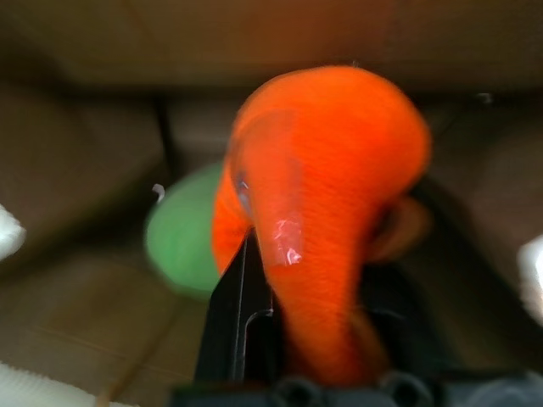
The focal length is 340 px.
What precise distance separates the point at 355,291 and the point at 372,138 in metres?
0.03

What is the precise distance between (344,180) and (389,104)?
23 mm

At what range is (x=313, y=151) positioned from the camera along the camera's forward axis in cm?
6.2

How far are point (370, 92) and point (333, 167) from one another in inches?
0.85

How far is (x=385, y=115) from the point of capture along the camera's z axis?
0.07 meters

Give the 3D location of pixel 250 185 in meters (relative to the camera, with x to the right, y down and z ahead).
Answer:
(-0.003, -0.004, 0.067)

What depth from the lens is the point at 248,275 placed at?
6.6cm

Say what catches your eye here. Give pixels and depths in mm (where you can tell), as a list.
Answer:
- orange plush toy [331, 170]: 62 mm
- green plush toy [180, 244]

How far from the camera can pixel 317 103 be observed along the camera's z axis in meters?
0.07

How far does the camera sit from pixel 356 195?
63mm

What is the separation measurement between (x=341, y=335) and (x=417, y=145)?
4.6cm

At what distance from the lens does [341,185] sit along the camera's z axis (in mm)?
61

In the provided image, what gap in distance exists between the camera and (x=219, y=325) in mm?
61

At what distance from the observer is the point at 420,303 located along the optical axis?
0.06 metres

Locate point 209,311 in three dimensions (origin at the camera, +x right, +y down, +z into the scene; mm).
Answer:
(-11, 21, 64)
